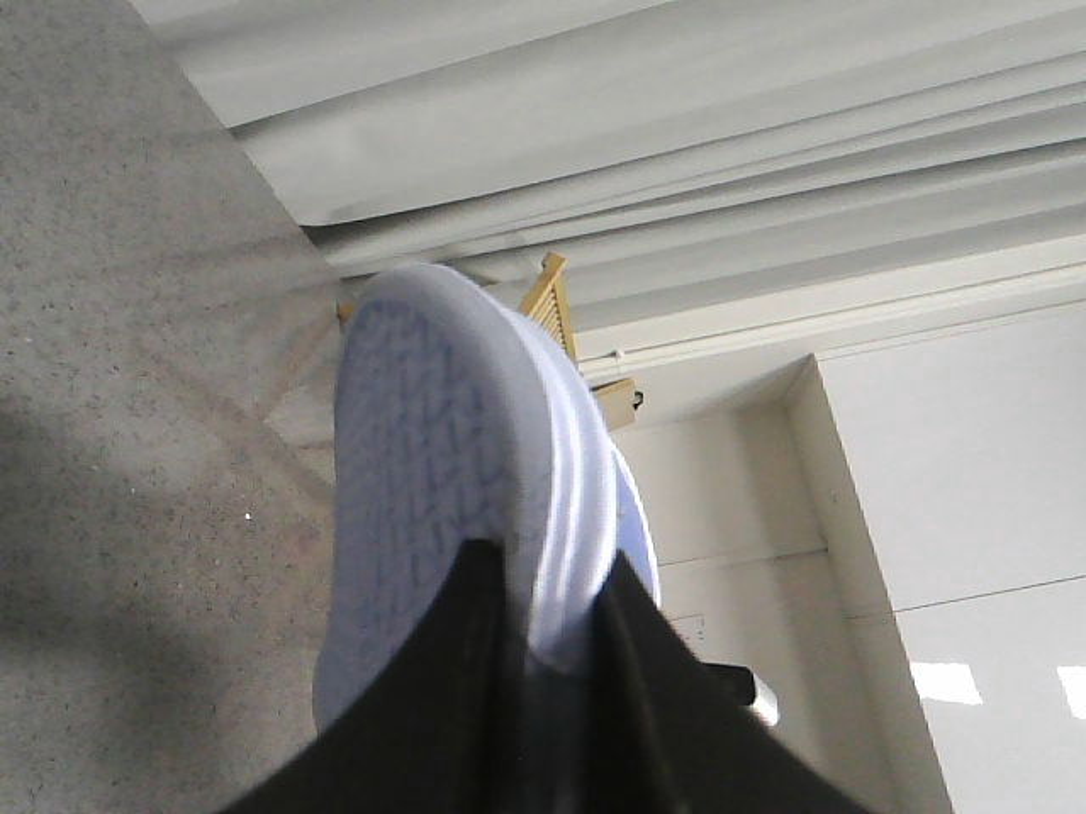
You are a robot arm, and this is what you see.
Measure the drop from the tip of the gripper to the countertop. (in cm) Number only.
25.0
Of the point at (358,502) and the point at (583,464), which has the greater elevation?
point at (583,464)
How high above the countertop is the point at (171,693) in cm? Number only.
0.0
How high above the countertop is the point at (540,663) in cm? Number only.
25.1
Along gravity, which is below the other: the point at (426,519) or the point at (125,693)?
point at (125,693)
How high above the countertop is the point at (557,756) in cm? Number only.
25.1
